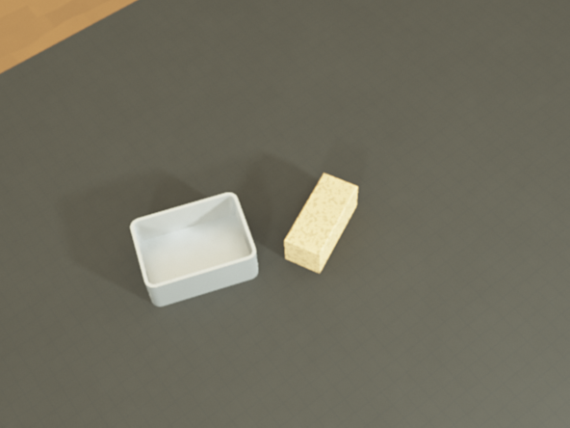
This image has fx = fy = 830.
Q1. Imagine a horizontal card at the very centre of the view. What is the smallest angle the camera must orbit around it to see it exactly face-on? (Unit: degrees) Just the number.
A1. 32

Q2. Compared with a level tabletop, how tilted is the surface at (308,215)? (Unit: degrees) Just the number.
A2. 0

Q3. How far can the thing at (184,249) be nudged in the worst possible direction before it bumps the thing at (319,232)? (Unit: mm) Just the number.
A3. 18

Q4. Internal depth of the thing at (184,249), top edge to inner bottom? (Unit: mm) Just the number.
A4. 23

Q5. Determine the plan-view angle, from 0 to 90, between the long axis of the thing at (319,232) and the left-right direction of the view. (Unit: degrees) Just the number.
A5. 63

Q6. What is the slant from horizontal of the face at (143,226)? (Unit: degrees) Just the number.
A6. 90

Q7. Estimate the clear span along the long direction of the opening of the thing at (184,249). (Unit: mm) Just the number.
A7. 63

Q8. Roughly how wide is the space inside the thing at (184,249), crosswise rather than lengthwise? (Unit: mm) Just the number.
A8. 45

